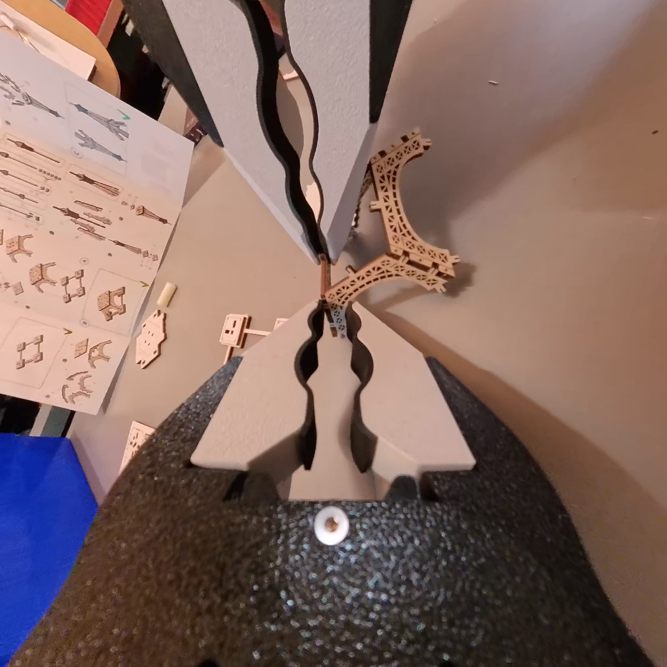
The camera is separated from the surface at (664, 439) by 84 millimeters.
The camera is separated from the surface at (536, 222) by 118 millimeters.
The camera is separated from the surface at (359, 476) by 135 millimeters.
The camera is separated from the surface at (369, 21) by 80 millimeters.
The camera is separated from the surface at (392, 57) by 85 millimeters.
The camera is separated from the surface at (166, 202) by 332 millimeters.
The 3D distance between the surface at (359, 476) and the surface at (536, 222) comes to 138 millimeters.
